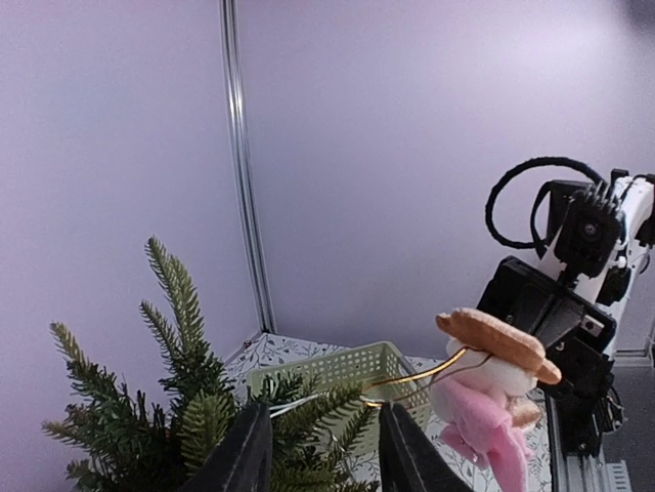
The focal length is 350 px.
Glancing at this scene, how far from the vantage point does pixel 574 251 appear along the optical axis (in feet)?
0.568

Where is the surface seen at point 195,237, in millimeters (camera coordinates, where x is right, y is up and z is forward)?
(-285, 9, 739)

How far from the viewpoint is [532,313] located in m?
0.185

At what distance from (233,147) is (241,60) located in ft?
0.742

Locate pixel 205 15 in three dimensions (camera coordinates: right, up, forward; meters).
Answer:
(-0.289, 0.545, 0.691)

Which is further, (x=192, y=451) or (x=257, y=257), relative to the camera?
(x=257, y=257)

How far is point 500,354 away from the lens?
0.127 meters

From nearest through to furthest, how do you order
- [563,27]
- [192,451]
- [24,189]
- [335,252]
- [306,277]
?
[192,451]
[24,189]
[563,27]
[335,252]
[306,277]

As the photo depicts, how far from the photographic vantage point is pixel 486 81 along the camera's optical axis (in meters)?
0.588

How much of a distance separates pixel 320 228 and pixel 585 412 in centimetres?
69.2

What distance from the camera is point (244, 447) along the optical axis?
0.069m

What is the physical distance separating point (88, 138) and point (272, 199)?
1.555 ft

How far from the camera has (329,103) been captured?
73.4cm

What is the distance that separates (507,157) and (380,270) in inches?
14.87

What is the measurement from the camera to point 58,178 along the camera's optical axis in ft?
1.441

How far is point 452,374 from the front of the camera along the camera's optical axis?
0.151 meters

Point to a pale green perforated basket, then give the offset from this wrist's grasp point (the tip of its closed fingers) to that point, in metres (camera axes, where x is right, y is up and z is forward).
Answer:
(348, 371), offset (0.049, -0.214, 0.587)

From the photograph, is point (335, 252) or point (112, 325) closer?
point (112, 325)
